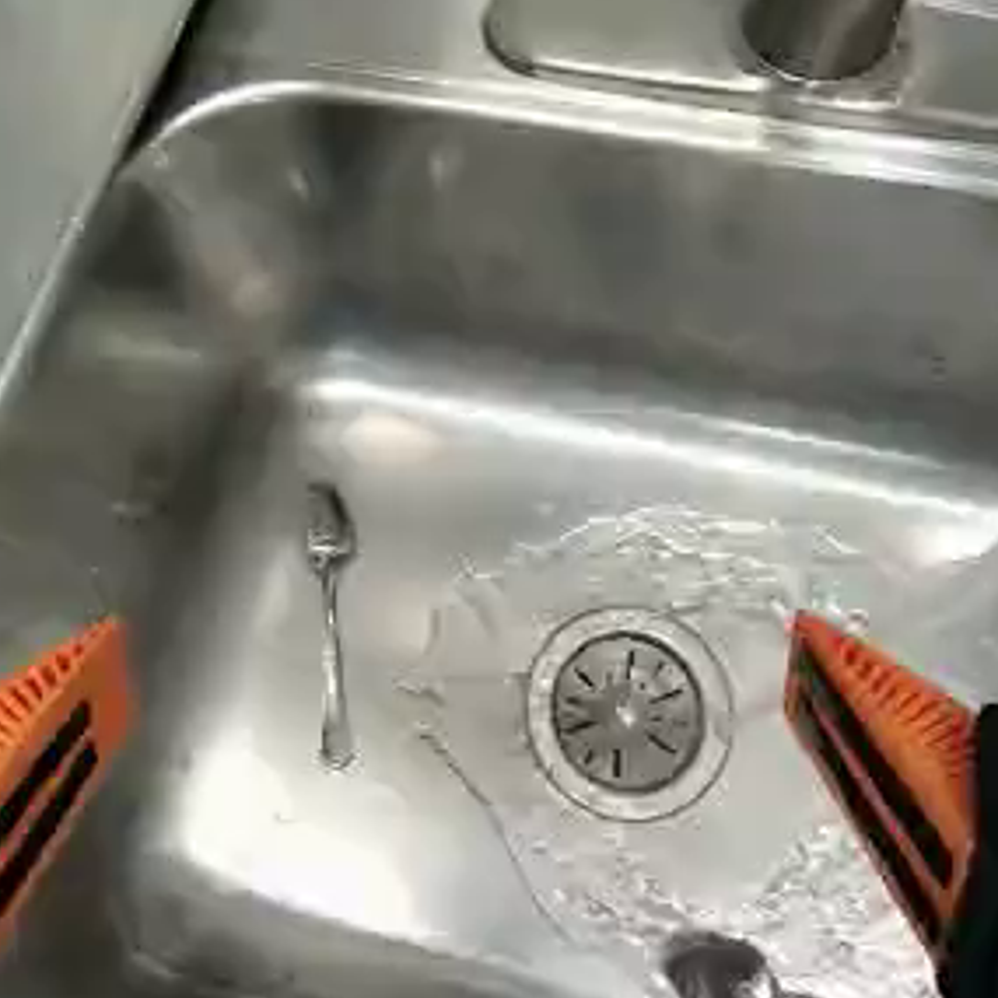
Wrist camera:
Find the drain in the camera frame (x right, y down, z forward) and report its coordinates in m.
(0.093, 0.132, 0.445)
